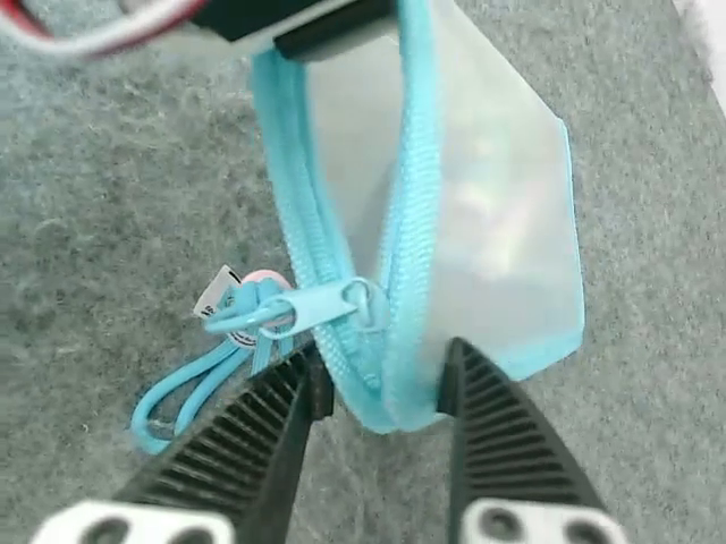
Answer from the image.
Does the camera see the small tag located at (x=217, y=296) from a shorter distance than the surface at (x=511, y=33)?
Yep

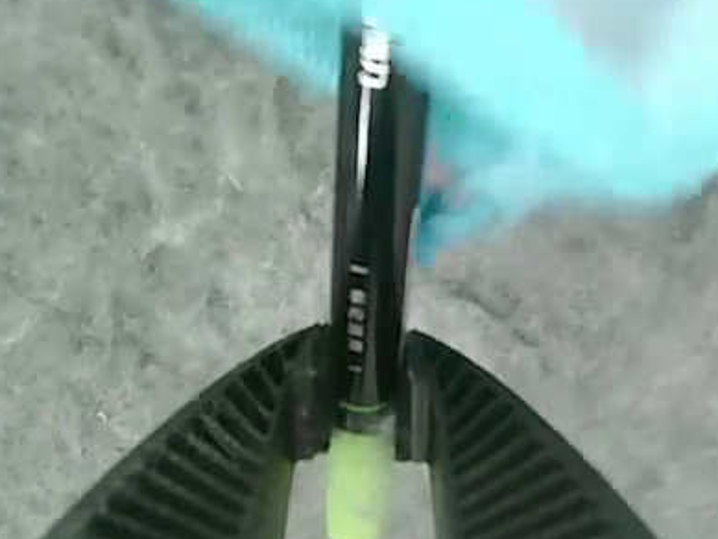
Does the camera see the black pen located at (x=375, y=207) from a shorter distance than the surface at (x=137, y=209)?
Yep

